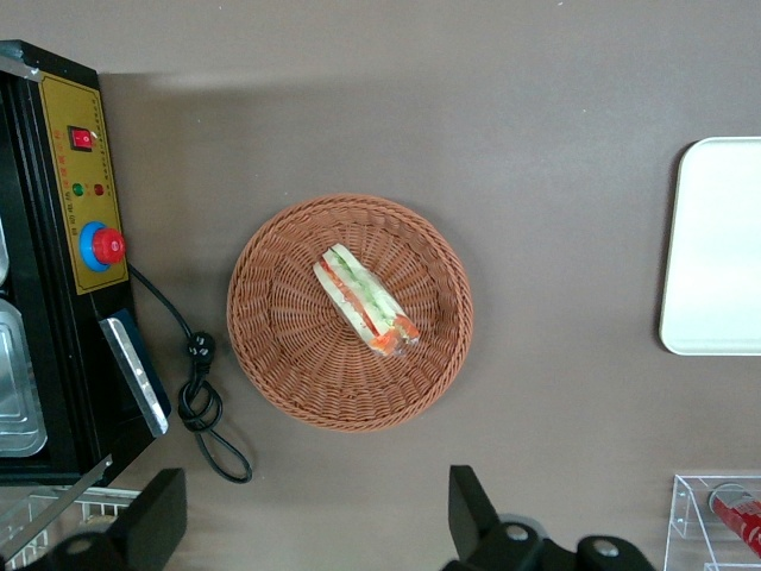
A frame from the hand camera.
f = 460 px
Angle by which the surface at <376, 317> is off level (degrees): 41°
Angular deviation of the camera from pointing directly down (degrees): 11°
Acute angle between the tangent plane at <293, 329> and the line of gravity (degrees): 89°
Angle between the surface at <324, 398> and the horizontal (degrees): 53°
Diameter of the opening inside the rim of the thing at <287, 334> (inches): 11 inches
